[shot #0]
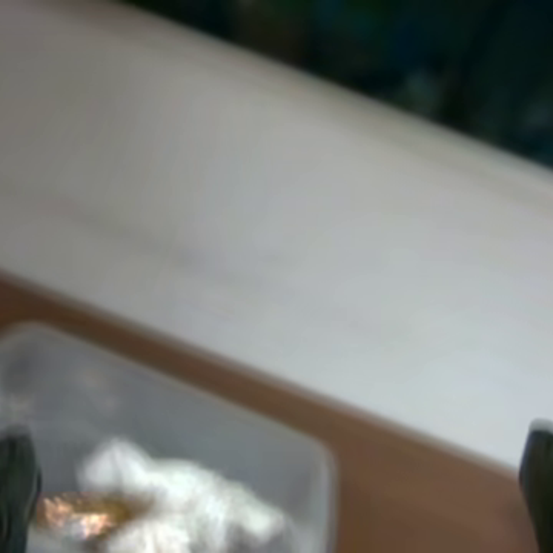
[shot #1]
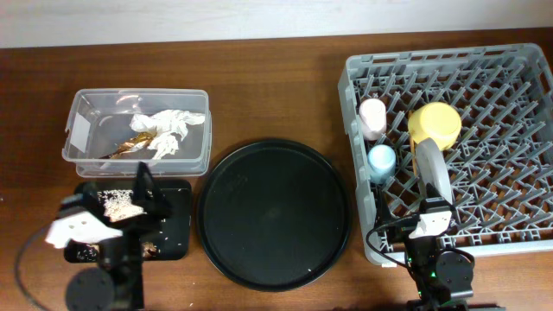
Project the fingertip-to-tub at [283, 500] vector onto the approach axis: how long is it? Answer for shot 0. ~26.9 centimetres.
